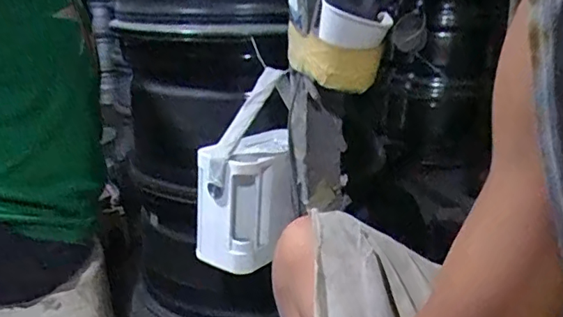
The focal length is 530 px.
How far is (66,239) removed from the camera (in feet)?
2.484

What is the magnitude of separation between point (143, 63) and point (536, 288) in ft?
2.345

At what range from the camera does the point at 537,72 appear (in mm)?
240

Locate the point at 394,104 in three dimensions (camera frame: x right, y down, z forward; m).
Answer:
(0.342, -0.164, 1.625)

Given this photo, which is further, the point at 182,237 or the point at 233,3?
the point at 182,237

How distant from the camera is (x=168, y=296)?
39.75 inches

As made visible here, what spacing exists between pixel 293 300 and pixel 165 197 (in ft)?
1.558

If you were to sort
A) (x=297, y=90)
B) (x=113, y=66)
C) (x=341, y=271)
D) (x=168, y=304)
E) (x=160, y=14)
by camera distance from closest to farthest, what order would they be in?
1. (x=341, y=271)
2. (x=297, y=90)
3. (x=160, y=14)
4. (x=168, y=304)
5. (x=113, y=66)

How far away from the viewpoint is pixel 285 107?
789mm

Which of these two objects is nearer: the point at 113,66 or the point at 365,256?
the point at 365,256

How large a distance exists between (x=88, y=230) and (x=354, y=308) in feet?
1.584

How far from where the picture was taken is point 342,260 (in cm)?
48.8

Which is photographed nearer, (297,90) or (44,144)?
(297,90)

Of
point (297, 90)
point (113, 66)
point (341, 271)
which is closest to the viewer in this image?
point (341, 271)

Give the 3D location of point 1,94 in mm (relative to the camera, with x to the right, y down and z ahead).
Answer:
(-389, -89, 744)

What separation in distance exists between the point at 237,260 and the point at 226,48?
34.5cm

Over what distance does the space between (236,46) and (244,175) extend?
0.262 m

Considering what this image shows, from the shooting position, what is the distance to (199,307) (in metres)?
1.024

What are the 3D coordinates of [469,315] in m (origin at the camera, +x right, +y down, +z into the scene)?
(0.113, 0.094, 0.320)

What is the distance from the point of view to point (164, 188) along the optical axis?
933mm

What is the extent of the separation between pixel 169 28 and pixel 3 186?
0.333 metres

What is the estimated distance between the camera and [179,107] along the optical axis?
0.886 m

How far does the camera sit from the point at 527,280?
286mm
